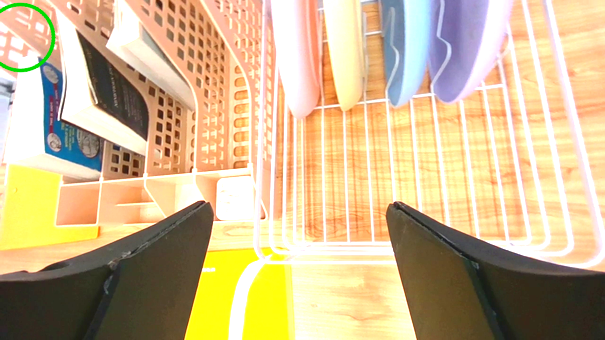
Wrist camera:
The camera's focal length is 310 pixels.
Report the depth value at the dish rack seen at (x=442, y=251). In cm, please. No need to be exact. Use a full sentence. The z-distance from the camera to the dish rack seen at (x=442, y=251) is 9 cm.
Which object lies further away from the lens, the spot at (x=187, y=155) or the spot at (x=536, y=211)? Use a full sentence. Of the pair the spot at (x=187, y=155) and the spot at (x=536, y=211), the one farther out is the spot at (x=187, y=155).
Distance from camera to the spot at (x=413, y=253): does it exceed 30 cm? No.
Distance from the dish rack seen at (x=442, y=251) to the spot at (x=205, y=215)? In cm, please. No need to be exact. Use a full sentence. Between the spot at (x=205, y=215) and the dish rack seen at (x=442, y=251), the distance is 10 cm.
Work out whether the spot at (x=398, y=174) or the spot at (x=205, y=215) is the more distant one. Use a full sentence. Depth comparison of the spot at (x=398, y=174) and the spot at (x=205, y=215): the farther is the spot at (x=398, y=174).
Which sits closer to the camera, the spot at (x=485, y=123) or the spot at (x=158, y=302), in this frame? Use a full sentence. Between the spot at (x=485, y=123) and the spot at (x=158, y=302), the one closer to the camera is the spot at (x=158, y=302).
